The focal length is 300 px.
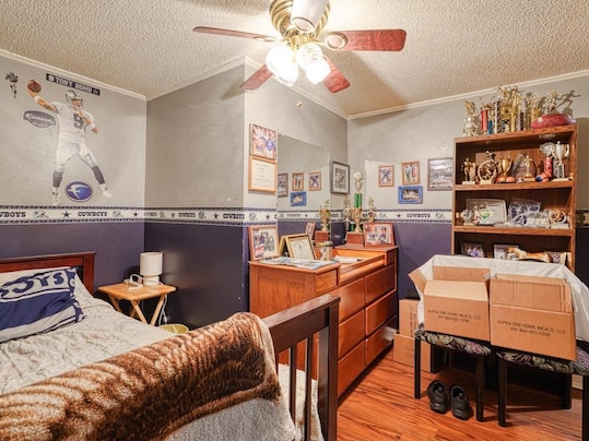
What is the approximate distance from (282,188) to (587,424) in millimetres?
2336

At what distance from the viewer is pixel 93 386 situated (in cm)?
55

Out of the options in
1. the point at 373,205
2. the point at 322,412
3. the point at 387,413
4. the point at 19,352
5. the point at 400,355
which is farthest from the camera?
the point at 373,205

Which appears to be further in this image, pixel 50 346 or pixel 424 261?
pixel 424 261

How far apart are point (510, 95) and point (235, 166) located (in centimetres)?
226

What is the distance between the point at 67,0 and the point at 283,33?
44.7 inches

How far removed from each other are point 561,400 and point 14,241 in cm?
397

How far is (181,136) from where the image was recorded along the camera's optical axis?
257cm

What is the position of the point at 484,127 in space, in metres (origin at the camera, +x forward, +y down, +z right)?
(2.53, -0.77, 1.57)

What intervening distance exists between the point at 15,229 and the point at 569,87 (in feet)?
14.2

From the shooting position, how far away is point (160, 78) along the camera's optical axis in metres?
2.47

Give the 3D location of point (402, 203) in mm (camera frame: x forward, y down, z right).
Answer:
(3130, -172, 1106)

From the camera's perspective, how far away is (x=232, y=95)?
7.28 feet

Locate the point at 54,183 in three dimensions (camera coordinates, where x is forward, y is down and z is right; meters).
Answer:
(2.35, -0.28, -1.87)

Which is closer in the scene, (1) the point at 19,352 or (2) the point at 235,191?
(1) the point at 19,352

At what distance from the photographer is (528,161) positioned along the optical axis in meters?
2.44

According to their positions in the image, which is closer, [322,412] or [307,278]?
[322,412]

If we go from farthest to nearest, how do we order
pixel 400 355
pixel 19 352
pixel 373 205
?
pixel 373 205, pixel 400 355, pixel 19 352

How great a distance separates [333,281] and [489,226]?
1.41 meters

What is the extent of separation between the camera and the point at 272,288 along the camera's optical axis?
6.80ft

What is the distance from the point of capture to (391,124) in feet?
10.4

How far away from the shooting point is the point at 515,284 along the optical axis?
6.03 ft

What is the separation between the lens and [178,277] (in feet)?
8.47
